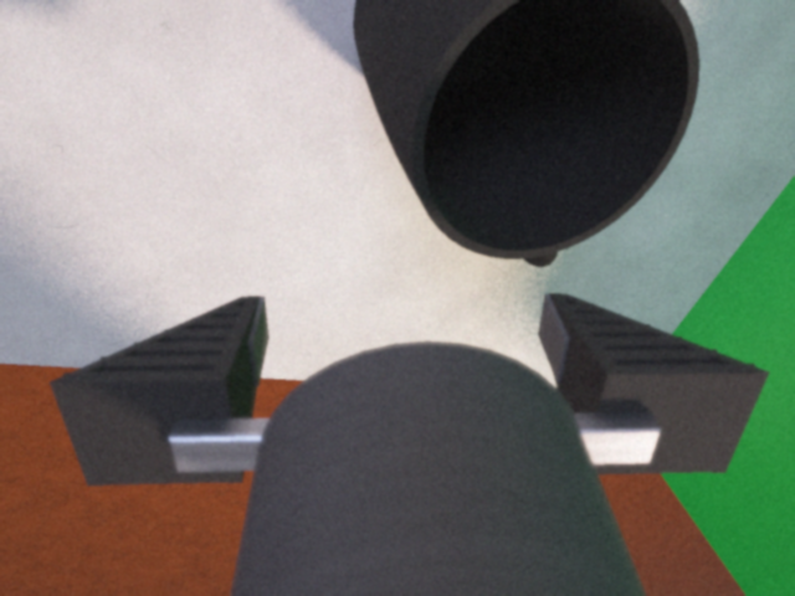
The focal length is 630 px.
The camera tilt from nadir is 43 deg.
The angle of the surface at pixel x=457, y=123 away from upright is 7 deg.
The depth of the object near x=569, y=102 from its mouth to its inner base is 10.7 cm.
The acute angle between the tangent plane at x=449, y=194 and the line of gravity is 2 deg.
